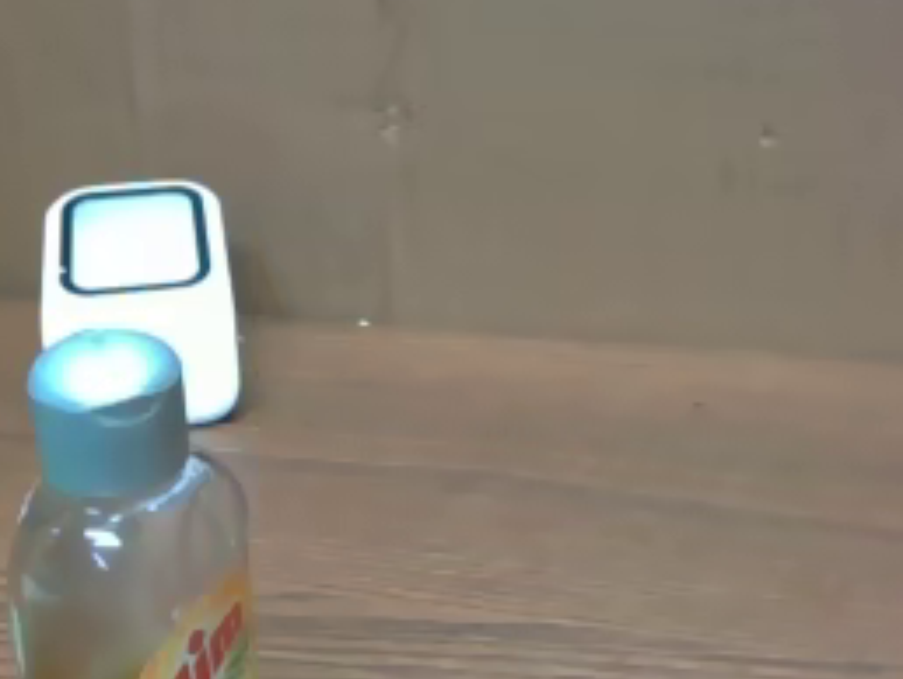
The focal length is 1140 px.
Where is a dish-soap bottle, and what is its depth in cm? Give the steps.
Pixel: (134, 600)
Edge pixels: (21, 678), (254, 655)
Size in pixels = √((254 − 21)² + (678 − 655)²) = 234 px
Actual size ≈ 5.1 cm
Depth = focal length × actual size / size in pixels = 1140 × 5.1 / 234 = 24.8 cm
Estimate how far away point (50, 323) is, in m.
0.523
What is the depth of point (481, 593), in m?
0.423
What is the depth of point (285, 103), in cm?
61.9
